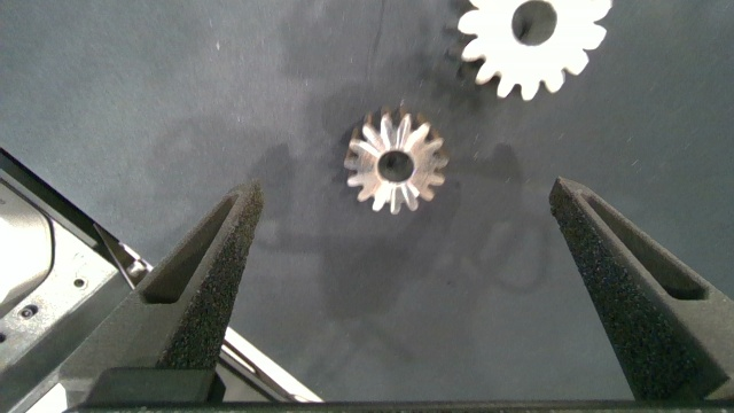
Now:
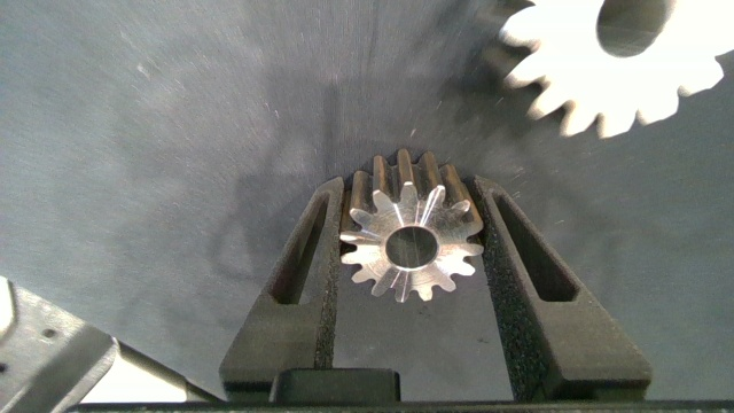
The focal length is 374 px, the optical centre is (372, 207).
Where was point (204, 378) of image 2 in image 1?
hidden
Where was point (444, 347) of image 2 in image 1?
[419, 287]
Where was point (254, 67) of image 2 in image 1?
[295, 48]
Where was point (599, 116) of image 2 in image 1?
[517, 85]
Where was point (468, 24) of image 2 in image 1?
[441, 29]
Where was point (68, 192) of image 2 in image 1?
[144, 134]
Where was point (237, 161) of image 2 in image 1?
[275, 117]
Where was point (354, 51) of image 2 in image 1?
[365, 42]
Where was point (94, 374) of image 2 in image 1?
hidden
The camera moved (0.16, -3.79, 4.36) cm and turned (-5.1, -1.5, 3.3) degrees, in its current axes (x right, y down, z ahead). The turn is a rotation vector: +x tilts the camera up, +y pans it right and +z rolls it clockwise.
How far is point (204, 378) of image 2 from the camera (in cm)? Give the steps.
Match in image 1: hidden, so can't triangulate
Depth ≈ 17.8 cm
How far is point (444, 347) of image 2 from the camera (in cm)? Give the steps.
Match in image 1: (419, 287)
Lens distortion: small
Corrected for the turn = (419, 287) rotated by (5.1, 1.5, -3.3) degrees = (432, 250)
Parallax in y = 250 − 347 = -97 px
Pixels from centre = 250 − 207 = 43 px
Depth = (focal length × move down − pixels from centre × move ahead) / parallax = (374 × (-3.79) − 43 × 4.36) / (-97) = (-1417.46 − 187.48) / (-97) = -1604.94 / (-97) = 16.5 cm
